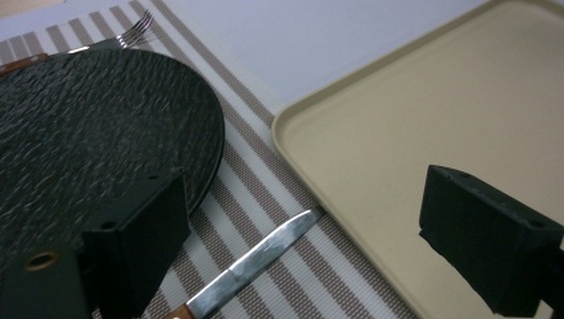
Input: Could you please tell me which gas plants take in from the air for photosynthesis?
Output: Carbon dioxide
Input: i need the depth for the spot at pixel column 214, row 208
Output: 20.6 centimetres
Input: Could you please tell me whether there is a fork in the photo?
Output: Yes, there is.
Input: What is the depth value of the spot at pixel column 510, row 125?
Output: 24.8 centimetres
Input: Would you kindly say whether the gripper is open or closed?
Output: The gripper is open.
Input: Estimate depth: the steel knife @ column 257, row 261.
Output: 18.6 centimetres
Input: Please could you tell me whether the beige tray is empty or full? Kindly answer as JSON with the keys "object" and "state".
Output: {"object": "beige tray", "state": "empty"}
